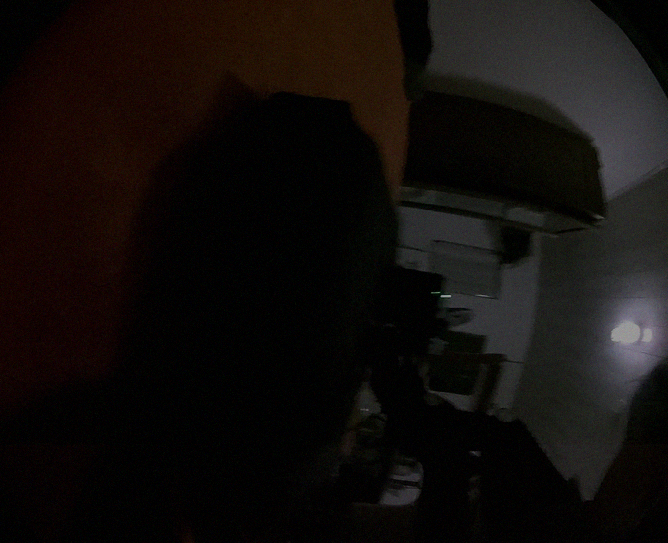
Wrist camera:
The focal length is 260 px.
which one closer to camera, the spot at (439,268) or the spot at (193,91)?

The spot at (193,91) is the nearer one.

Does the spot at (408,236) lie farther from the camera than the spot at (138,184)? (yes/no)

yes

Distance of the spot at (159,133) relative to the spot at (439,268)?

Straight line: 3.277 m.

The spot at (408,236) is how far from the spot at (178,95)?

Roughly 3.272 m.

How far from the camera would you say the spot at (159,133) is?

The camera is 0.076 m from the spot at (159,133).

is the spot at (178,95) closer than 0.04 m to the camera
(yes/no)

no

